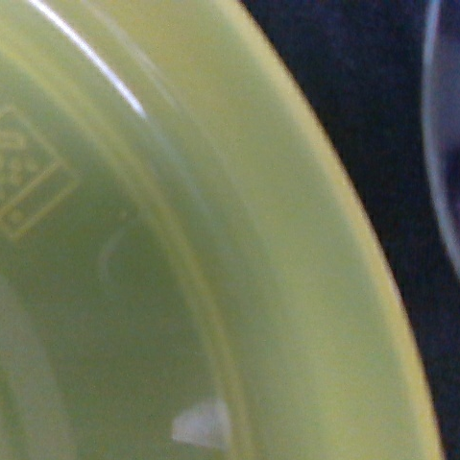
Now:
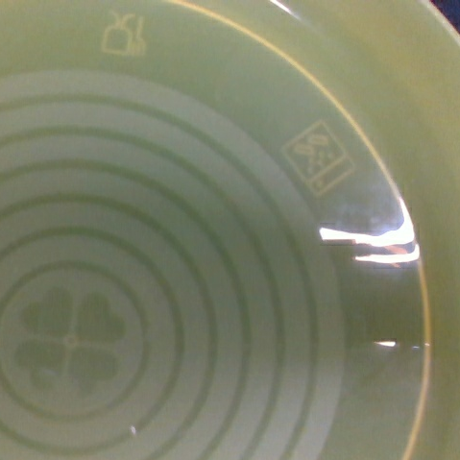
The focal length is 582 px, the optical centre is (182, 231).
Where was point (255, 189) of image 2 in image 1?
out of view
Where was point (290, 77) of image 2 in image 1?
out of view
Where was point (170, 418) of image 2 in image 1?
out of view
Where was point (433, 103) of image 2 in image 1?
[164, 49]
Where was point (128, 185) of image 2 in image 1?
out of view
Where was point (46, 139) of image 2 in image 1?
out of view
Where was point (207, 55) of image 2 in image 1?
out of view
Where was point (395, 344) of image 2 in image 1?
out of view
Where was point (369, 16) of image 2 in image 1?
out of view
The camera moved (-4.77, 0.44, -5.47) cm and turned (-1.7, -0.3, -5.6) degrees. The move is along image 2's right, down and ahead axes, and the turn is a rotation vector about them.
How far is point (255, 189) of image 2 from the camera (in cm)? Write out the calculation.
Match in image 1: out of view, so can't triangulate
Depth by eye: about 12.3 cm
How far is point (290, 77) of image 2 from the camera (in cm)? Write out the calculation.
Match in image 1: out of view, so can't triangulate
Depth by eye: about 12.4 cm
